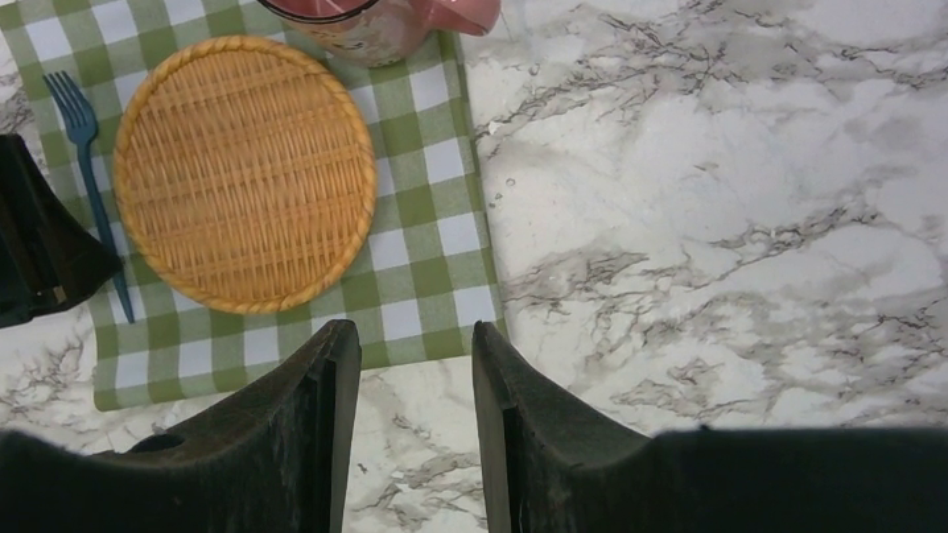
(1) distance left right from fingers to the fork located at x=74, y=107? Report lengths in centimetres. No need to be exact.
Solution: left by 25 centimetres
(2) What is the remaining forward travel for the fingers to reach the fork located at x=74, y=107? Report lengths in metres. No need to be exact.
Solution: 0.26 metres
